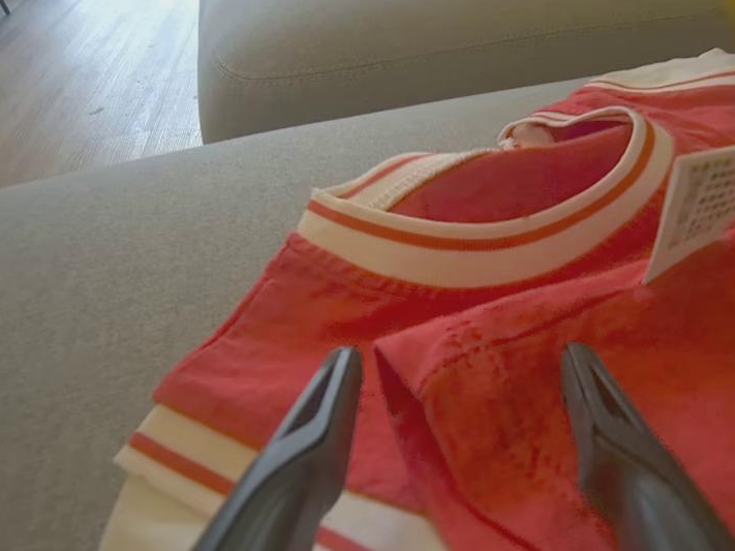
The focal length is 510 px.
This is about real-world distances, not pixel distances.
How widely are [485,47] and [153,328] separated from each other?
0.41 m

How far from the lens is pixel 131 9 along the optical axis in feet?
5.38

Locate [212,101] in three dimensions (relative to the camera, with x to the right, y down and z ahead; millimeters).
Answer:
(-142, -162, 501)

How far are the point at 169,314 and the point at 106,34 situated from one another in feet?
5.32

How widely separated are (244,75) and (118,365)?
0.36 m

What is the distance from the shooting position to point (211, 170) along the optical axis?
26.3 cm

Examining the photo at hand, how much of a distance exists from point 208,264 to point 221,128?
0.33m

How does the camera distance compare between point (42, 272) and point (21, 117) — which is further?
point (21, 117)

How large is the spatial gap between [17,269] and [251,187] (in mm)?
97

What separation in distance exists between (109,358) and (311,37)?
38.6cm

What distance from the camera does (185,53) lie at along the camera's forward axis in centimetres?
136.7

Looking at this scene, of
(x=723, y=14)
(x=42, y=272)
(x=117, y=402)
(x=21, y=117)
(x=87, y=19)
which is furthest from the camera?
(x=87, y=19)

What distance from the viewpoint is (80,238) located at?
0.23 meters

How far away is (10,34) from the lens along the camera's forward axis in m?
1.60

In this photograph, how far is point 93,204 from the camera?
0.26 metres

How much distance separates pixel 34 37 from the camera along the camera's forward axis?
1551 millimetres

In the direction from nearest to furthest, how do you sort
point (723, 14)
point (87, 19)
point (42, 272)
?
point (42, 272)
point (723, 14)
point (87, 19)

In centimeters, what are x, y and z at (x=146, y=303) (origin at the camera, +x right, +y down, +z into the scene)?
(-7.8, 1.0, 19.6)

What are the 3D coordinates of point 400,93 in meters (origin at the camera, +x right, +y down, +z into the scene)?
(0.031, -0.171, 0.477)

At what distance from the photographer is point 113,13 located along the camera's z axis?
1641 millimetres

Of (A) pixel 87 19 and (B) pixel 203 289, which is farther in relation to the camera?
(A) pixel 87 19

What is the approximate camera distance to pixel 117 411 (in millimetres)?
162

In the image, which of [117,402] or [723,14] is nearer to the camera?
[117,402]
